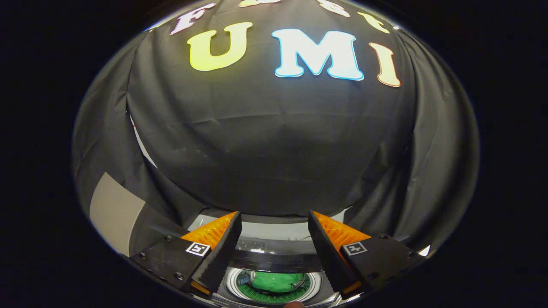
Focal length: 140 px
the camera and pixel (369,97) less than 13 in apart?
No
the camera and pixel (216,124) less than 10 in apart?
No
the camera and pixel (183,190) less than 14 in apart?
No
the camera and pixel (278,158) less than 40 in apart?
Yes
